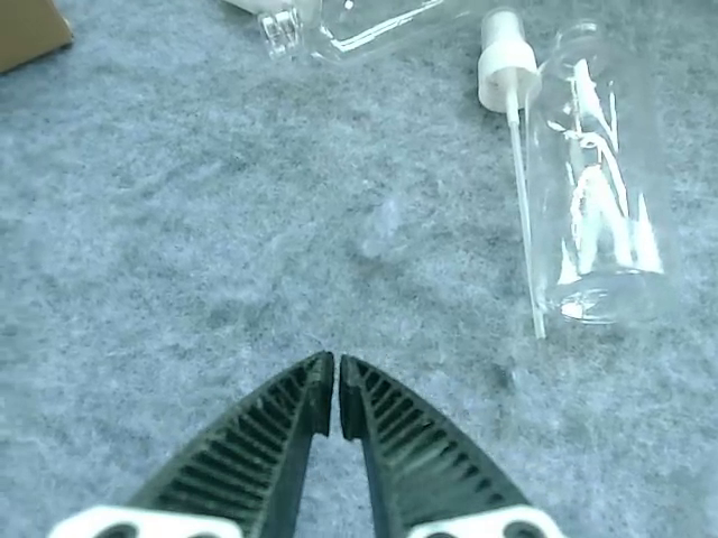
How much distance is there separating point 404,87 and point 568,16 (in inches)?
3.35

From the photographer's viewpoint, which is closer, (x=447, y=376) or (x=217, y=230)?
(x=447, y=376)

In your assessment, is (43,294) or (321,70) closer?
(43,294)

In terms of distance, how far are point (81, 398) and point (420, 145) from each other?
14.8 centimetres

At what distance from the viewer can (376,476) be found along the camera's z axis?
9.1 centimetres

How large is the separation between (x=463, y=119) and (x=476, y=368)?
0.102 m

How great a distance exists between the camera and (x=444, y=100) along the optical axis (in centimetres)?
20.9

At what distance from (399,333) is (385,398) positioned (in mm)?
58

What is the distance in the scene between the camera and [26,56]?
213 millimetres

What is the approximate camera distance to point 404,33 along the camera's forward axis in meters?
0.225

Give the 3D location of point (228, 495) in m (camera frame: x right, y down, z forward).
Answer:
(-0.023, 0.036, 0.080)

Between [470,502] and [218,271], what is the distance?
0.409ft

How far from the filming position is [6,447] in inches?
6.06

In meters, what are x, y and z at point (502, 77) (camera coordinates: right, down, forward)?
(0.049, -0.072, 0.191)

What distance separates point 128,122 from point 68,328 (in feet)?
0.285

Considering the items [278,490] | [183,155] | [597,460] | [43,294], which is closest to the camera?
[278,490]

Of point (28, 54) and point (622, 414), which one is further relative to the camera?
point (28, 54)

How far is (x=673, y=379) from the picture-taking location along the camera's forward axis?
0.161 m

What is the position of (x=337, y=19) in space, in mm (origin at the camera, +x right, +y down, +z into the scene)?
(-15, -112, 228)

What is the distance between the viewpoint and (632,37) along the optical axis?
0.730 ft

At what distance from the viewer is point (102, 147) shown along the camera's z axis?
0.657ft

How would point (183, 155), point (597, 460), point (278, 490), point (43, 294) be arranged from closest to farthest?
point (278, 490) → point (597, 460) → point (43, 294) → point (183, 155)

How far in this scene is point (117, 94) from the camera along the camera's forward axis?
0.693ft
